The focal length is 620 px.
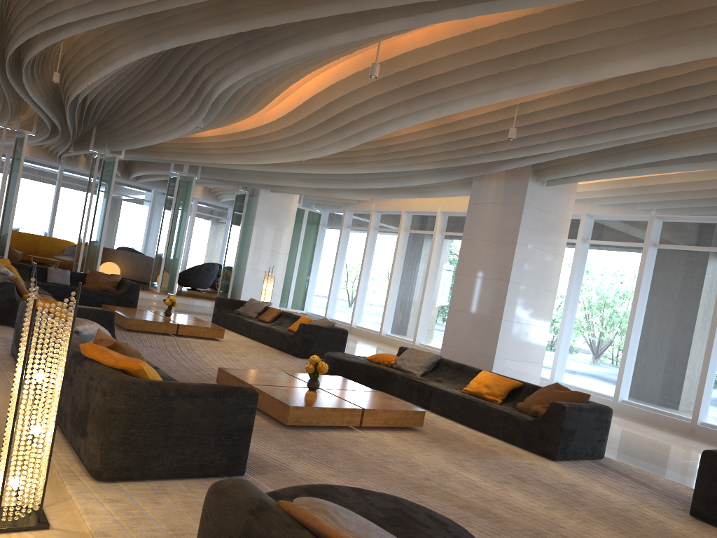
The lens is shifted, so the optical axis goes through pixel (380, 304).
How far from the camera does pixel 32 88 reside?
10320mm

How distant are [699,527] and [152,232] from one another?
22.0 m

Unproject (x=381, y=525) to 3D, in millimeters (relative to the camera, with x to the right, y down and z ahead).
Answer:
(6, 990, 2793)

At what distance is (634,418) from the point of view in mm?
10530

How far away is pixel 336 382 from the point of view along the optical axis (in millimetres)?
7091

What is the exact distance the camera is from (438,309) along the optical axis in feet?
49.1

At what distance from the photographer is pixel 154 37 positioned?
6.87 meters

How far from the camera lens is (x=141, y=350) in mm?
8092

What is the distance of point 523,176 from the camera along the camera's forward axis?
995 centimetres

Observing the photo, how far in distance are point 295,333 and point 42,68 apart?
6.02 meters

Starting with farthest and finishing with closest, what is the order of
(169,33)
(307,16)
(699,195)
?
(699,195), (169,33), (307,16)

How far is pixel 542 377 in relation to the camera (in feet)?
40.3

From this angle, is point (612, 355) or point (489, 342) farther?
point (612, 355)

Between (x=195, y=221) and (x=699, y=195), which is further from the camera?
(x=195, y=221)

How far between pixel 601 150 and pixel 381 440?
5.14m

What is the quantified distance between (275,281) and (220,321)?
5483 millimetres

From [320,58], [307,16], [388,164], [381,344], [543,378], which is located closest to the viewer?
[307,16]

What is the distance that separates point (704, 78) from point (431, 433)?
4.22 m

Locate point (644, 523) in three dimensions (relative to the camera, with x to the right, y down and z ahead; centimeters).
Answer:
(197, 163, 464)

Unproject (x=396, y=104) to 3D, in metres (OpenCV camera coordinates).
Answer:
(0.22, -2.59, 8.04)

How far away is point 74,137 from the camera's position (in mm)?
15196

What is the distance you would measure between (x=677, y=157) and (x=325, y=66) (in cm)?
443

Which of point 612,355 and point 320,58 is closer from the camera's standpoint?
point 320,58
